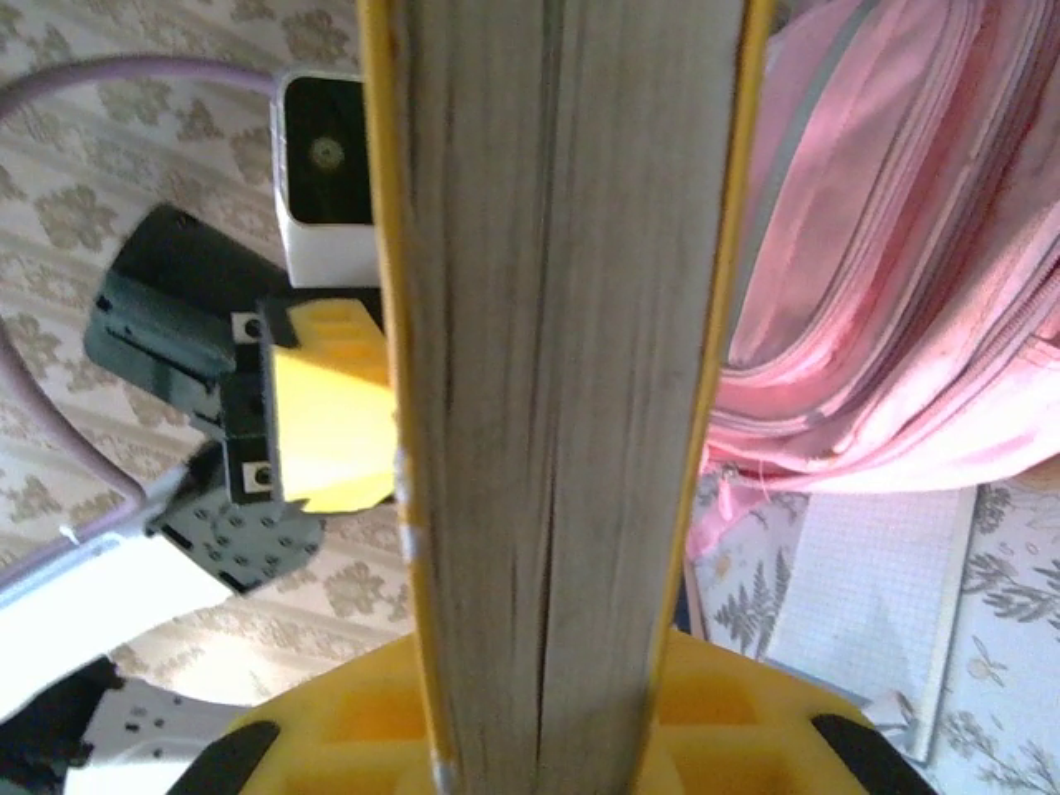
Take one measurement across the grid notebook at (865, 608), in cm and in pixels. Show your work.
True span: about 9.0 cm
Endpoints: (787, 594), (953, 625)
Apparent span = sqrt((953 - 787)^2 + (625 - 594)^2) = 169 px
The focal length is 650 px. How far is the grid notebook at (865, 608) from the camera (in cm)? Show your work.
Depth = focal length * true span / apparent span = 650 * 9.0 / 169 = 34.6 cm
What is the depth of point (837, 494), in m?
0.367
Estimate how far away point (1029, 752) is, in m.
0.256
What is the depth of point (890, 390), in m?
0.271
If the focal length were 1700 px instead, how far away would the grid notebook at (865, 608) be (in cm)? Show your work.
Depth = focal length * true span / apparent span = 1700 * 9.0 / 169 = 90.5 cm
